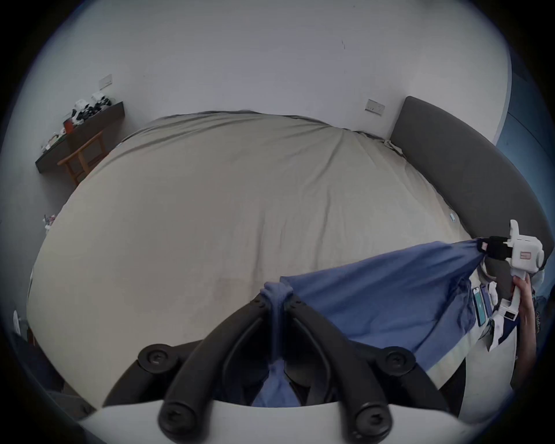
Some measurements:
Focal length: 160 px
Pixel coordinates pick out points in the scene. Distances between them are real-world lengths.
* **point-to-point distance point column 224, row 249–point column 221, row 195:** 156 mm.
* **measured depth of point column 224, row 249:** 298 mm.
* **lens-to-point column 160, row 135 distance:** 627 mm.
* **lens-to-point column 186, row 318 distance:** 205 mm.
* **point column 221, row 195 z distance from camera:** 392 mm.
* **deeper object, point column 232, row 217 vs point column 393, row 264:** Point column 232, row 217.
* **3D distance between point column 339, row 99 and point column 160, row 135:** 1181 mm.
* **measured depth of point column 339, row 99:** 926 mm.
